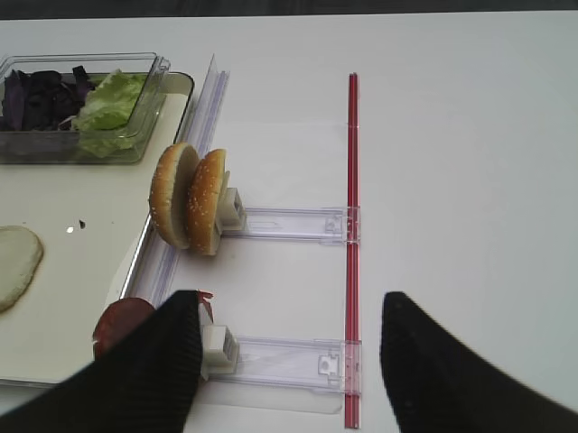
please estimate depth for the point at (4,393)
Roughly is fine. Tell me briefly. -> Close to 34 centimetres.
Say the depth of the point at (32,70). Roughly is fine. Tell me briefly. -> Close to 53 centimetres.
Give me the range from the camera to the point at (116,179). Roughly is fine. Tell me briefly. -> About 46 centimetres from the camera.
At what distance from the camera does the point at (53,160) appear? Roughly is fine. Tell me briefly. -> Depth: 48 centimetres.
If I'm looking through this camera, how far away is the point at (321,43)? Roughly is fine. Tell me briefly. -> Depth: 59 centimetres.
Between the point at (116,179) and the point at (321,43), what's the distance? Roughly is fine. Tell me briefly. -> roughly 32 centimetres
